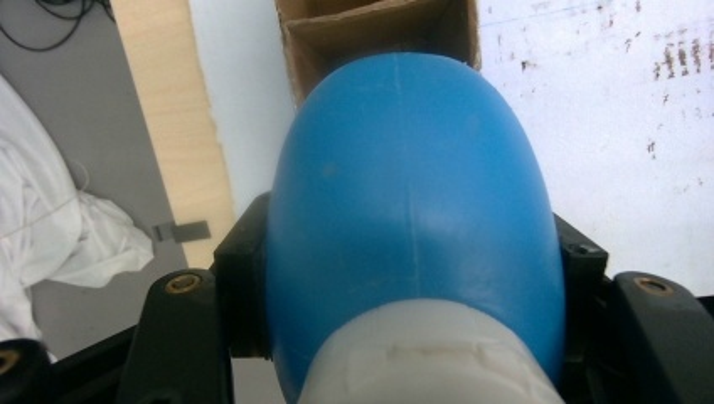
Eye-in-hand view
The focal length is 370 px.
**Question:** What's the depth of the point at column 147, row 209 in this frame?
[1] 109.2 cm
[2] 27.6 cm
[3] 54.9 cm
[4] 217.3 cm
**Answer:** 1

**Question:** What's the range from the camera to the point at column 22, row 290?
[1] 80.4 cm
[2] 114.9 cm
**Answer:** 2

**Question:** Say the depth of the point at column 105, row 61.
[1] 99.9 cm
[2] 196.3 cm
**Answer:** 1

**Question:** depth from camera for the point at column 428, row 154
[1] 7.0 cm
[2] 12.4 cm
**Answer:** 1

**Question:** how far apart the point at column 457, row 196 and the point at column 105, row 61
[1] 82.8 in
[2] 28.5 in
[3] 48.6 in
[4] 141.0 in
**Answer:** 3

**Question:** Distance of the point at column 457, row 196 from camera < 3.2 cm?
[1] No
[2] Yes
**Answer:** 1

